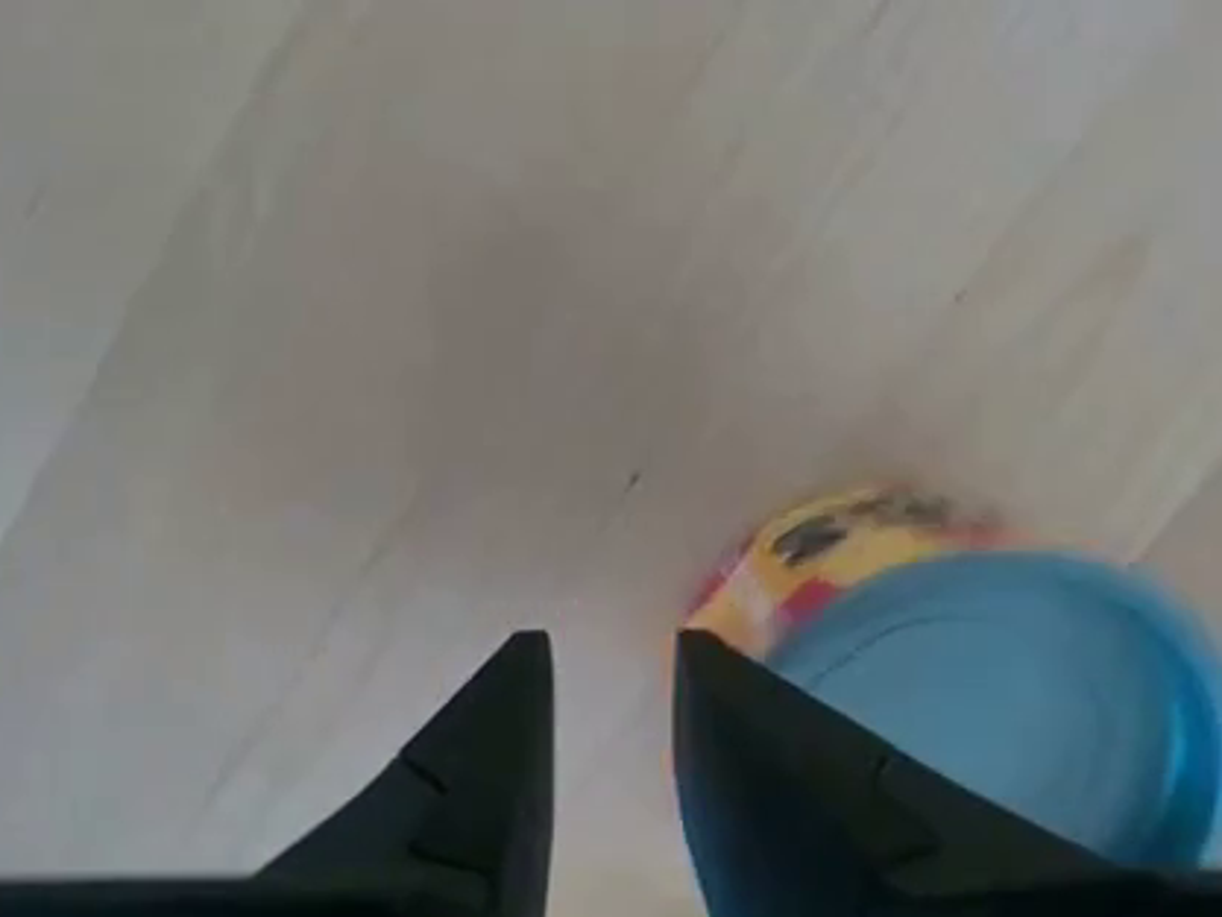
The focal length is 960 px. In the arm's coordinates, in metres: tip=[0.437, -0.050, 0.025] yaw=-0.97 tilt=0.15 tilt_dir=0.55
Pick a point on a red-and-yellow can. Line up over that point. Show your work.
Red-and-yellow can: at (833, 546)
Spot straight below the gripper: (589, 601)
Error right in the picture: about 0.032 m
Error up in the picture: about 0.011 m
Picture right, in the arm's axes = (cos(yaw), sin(yaw)) = (cos(-0.97), sin(-0.97)) = (0.565, -0.825)
Picture up, in the arm's axes = (-sin(yaw), cos(yaw)) = (0.825, 0.565)
Move = error right * picture right + error up * picture up = 0.032 * (0.565, -0.825) + 0.011 * (0.825, 0.565) = (0.027, -0.020) m
Goal = tip + move = (0.437, -0.050) + (0.027, -0.020) = (0.464, -0.070) m
Distance to move = sqrt(0.027^2 + (-0.020)^2) = 0.034 m
Already lined up (within 0.02 m)? 0.034 >= 0.02, so no
